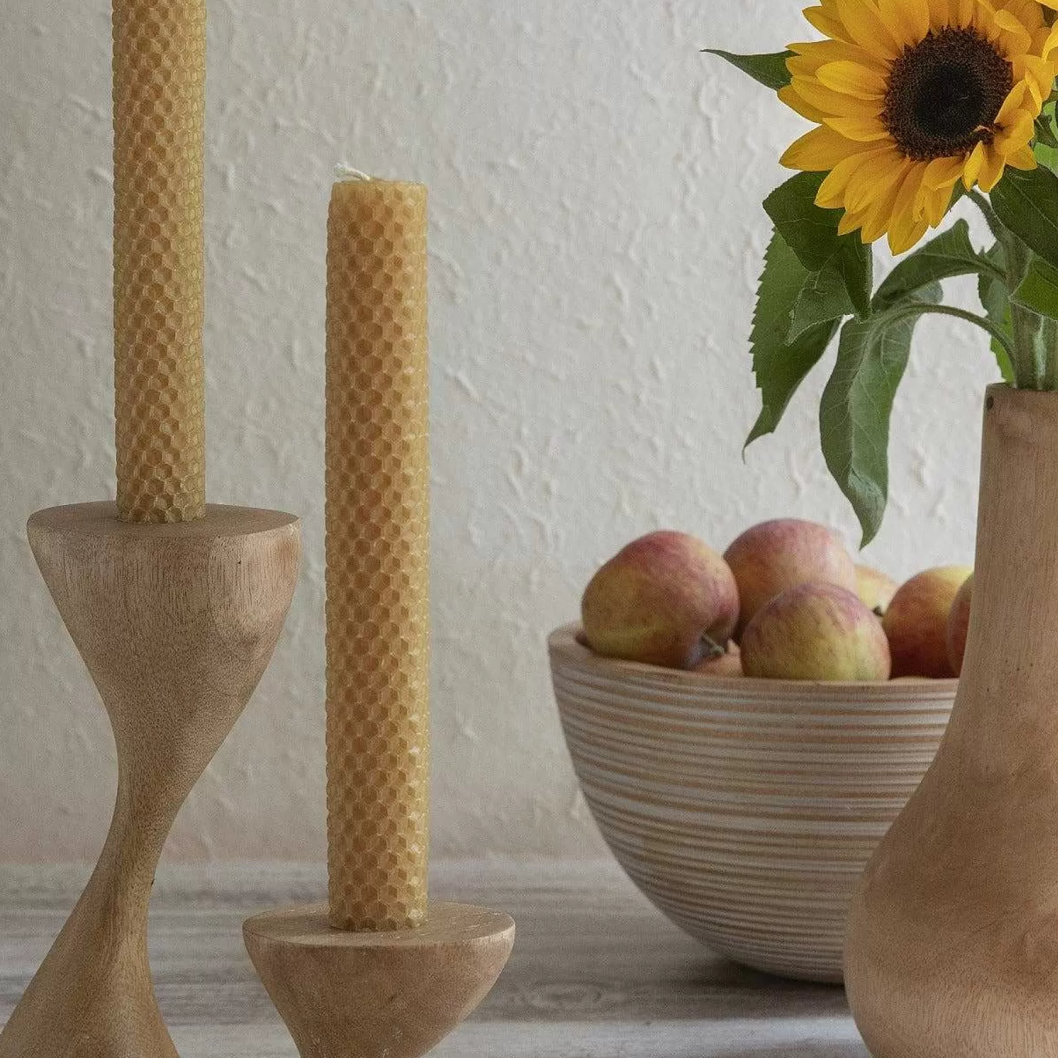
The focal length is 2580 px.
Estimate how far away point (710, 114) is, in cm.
122.3
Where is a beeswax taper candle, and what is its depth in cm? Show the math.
Location: (376, 556)
Edge pixels: (376, 180), (376, 928)
Apparent span = 928 - 180 = 748 px
True span ≈ 22.6 cm
Distance = focal length · true span / apparent span = 2580 · 22.6 / 748 = 78.0 cm
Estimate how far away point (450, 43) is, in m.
1.203
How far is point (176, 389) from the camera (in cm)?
81.5
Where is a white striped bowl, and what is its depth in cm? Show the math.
Location: (745, 793)
Edge pixels: (564, 725), (877, 842)
Apparent span = √((877 - 564)² + (842 - 725)²) = 334 px
True span ≈ 13.2 cm
Distance = focal length · true span / apparent span = 2580 · 13.2 / 334 = 102.0 cm
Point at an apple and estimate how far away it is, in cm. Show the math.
Location: (661, 601)
Edge pixels: (584, 618), (735, 586)
Apparent span = √((735 - 584)² + (618 - 586)²) = 154 px
True span ≈ 6.4 cm
Distance = focal length · true span / apparent span = 2580 · 6.4 / 154 = 107.2 cm
